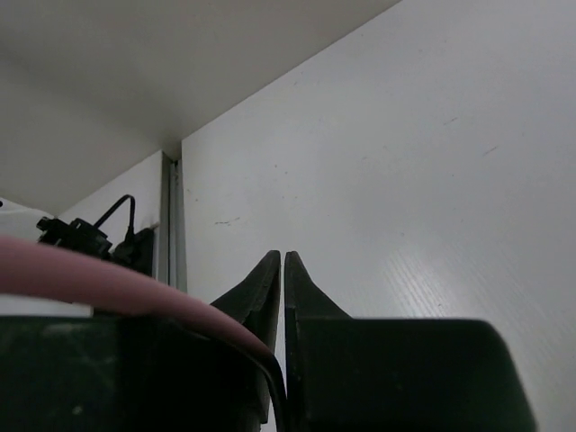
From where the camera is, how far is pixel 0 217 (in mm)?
343

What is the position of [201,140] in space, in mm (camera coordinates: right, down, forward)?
(-171, -131, 636)

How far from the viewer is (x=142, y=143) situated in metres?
0.66

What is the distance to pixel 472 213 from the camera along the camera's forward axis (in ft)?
1.07

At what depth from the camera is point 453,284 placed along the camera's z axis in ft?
0.98

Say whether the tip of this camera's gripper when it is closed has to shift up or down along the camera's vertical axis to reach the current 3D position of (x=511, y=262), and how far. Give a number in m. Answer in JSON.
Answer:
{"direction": "down", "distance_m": 0.021}

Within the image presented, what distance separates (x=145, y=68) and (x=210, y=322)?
61.2cm

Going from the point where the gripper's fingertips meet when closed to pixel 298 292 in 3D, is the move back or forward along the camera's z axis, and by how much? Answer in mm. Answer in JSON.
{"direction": "back", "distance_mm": 53}

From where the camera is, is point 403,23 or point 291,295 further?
point 403,23

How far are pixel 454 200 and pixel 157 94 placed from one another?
507 mm

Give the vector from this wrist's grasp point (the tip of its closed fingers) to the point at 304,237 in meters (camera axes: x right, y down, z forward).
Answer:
(0.016, 0.008, 0.254)

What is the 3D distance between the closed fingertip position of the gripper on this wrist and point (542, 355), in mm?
219

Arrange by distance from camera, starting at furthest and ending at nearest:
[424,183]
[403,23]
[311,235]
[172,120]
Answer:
[172,120] > [403,23] > [311,235] > [424,183]

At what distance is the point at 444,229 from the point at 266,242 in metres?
0.20

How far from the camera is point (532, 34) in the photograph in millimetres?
415

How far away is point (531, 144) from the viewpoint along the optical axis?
0.34 metres

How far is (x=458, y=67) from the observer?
440 millimetres

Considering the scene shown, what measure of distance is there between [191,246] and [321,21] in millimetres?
422

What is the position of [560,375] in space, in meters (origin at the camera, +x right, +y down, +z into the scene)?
(0.178, 0.109, 0.235)

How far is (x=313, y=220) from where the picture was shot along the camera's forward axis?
1.351 ft

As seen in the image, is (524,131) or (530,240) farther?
(524,131)

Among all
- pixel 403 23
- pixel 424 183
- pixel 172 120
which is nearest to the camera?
pixel 424 183

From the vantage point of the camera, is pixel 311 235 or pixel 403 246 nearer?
pixel 403 246

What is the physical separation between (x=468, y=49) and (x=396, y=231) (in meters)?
0.28

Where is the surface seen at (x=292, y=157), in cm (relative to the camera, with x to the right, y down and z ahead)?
(-0.5, -7.9, 49.3)

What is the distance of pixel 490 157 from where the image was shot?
0.35m

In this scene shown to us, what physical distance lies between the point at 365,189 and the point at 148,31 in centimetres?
41.6
